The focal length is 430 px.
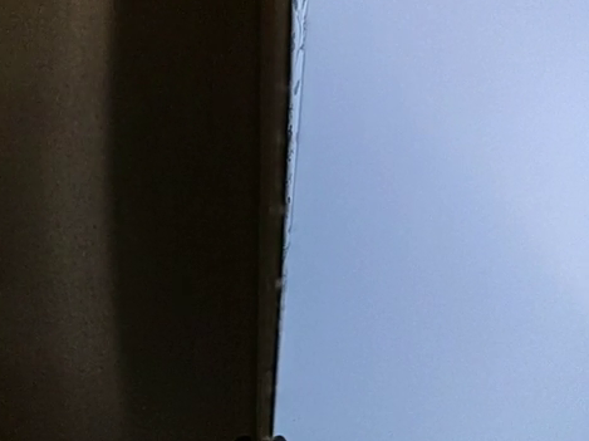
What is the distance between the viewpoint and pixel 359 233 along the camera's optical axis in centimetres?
51.3

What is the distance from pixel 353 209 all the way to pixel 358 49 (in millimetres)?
190

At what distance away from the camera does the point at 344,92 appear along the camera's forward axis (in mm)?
488

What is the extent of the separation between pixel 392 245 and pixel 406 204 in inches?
2.06

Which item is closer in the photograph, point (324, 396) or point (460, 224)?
point (460, 224)

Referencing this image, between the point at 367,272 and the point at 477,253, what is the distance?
0.452ft

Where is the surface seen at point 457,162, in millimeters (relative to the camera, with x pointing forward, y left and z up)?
(471, -190, 67)

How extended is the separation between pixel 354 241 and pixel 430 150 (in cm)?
14.1

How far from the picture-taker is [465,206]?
478mm

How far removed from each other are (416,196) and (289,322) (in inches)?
8.99

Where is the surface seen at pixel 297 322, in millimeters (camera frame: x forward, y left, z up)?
(551, -4, -133)

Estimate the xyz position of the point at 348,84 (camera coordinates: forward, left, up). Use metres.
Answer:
(0.485, -0.065, 0.158)

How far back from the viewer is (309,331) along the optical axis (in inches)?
21.60

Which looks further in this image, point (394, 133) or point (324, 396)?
point (324, 396)

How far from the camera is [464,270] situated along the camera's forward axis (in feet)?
1.61

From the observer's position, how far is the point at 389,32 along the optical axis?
462 millimetres

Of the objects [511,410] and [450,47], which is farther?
[511,410]

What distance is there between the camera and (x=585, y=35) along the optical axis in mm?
405

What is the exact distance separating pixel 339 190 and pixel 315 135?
7.1 centimetres

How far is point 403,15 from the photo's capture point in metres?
0.46

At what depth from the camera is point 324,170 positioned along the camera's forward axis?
51.0cm
